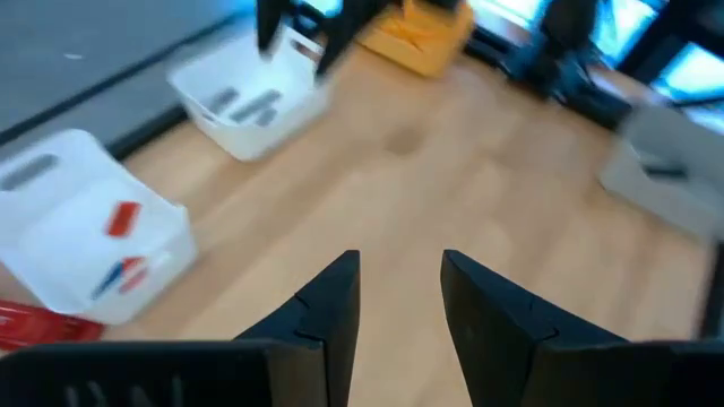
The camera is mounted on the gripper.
- Tell me whether the small red eraser at (119, 227) is left or right of the end effector.
- left
- Tell me how far into the scene the small red eraser at (119, 227) sits, measured from the camera.
- 43.5 centimetres
